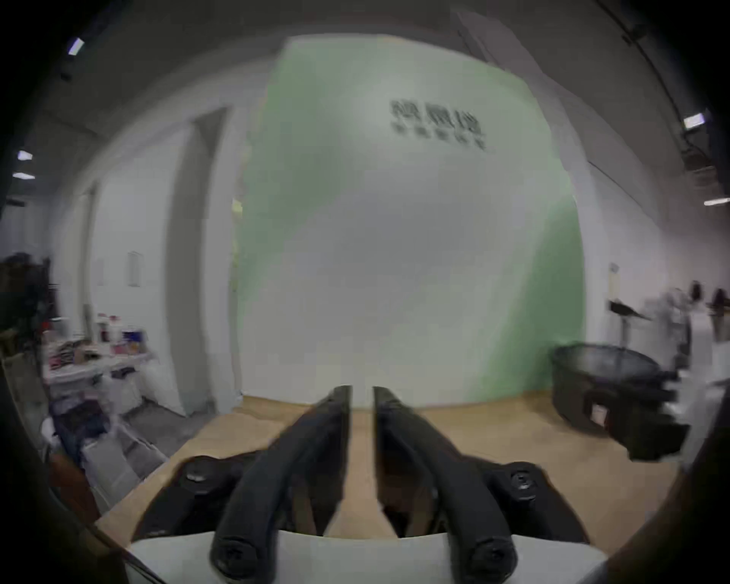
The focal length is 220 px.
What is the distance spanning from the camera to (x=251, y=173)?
49.4 cm

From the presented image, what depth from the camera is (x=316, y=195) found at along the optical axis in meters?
0.502

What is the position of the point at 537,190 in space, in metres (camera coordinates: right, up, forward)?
(0.580, 0.347, 0.521)

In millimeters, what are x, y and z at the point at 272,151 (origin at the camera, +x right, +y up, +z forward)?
(-265, 406, 496)

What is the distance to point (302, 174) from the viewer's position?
50.0cm

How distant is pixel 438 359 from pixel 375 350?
15.8 cm

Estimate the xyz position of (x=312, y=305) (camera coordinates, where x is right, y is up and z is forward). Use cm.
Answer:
(-12.5, -2.8, 50.0)

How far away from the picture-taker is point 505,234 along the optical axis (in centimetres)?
51.4

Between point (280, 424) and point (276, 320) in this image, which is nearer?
point (280, 424)

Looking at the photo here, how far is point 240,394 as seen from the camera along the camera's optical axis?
49.3 centimetres

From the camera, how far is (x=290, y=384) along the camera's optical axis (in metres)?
0.496

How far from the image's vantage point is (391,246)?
0.507m

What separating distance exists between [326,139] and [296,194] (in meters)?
0.192

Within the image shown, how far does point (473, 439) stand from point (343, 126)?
86.9 cm

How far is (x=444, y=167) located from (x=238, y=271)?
62.2 cm

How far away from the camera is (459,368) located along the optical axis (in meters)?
0.501

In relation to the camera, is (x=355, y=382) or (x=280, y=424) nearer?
(x=280, y=424)

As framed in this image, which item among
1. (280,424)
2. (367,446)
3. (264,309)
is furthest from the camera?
(264,309)

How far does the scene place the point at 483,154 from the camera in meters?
0.521

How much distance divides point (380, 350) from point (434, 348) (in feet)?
0.435

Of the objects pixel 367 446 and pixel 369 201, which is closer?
pixel 367 446

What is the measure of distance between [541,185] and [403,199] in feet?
1.736

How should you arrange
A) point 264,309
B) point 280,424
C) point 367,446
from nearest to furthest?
point 367,446
point 280,424
point 264,309
